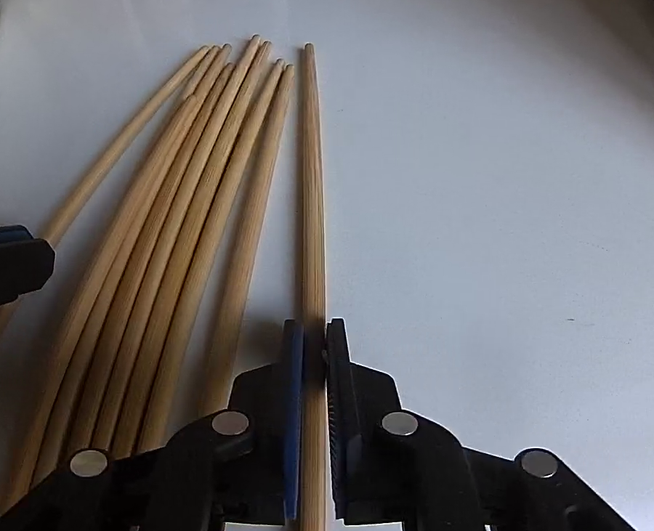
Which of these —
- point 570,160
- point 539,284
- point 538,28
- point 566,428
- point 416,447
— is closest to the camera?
point 416,447

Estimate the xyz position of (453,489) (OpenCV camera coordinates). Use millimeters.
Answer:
(21, 37, 64)

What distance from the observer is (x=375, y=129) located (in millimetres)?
168

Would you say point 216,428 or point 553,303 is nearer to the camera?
point 216,428

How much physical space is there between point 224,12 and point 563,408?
23.7cm

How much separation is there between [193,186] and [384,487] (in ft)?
0.390

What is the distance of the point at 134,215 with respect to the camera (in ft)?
0.481

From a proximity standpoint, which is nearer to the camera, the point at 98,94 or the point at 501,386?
the point at 501,386

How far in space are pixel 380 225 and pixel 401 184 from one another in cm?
1.9

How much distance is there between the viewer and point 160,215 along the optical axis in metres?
0.146

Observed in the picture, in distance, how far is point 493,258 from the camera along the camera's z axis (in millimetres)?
144

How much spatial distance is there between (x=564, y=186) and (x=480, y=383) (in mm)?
88

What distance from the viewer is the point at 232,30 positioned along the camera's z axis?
7.81 inches

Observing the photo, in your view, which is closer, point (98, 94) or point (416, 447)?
point (416, 447)

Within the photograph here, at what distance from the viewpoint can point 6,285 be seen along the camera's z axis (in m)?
0.110

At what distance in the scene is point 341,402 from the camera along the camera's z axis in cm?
8.9

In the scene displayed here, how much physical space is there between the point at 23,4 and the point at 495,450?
15.09 inches

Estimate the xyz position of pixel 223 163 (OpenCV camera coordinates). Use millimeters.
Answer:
(-38, -37, 157)

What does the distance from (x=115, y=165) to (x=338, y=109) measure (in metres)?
0.092

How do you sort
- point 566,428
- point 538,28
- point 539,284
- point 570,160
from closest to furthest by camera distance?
point 566,428 < point 539,284 < point 570,160 < point 538,28

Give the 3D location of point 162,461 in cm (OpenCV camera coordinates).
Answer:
(-2.8, 3.4, 6.8)

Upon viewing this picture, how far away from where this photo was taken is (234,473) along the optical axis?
0.074 meters

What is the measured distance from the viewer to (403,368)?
0.128 meters
